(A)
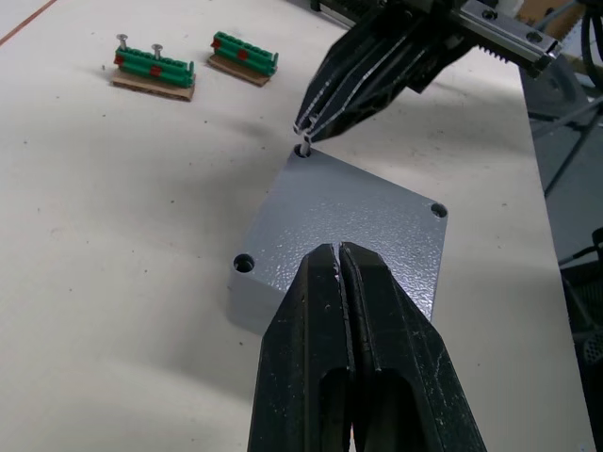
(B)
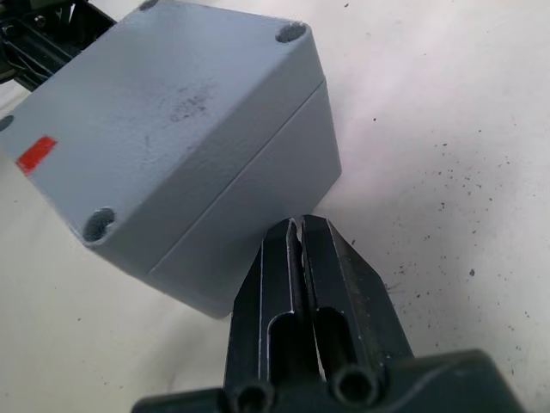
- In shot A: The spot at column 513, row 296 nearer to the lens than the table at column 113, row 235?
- No.
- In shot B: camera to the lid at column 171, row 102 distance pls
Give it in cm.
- About 7.2 cm.
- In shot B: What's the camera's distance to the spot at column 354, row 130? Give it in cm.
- About 12.9 cm.
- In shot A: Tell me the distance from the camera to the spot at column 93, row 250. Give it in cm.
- About 18.0 cm.
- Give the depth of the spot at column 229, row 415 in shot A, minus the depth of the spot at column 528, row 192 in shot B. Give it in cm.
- 5.0 cm.
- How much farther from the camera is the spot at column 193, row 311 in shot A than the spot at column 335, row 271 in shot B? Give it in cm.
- 10.6 cm.
